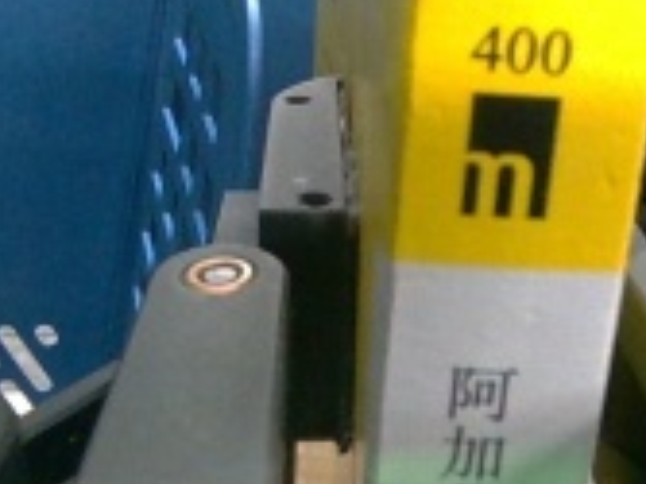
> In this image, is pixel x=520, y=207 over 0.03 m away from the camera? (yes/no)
yes
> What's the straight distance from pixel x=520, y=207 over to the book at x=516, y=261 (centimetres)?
It comes to 0.4 cm.
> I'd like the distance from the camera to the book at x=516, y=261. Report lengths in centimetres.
Estimated at 6.5 cm.
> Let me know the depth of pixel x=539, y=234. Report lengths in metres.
It's about 0.064 m away.
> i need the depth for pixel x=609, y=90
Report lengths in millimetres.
60 mm from the camera.
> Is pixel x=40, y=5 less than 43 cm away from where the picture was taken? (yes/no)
yes
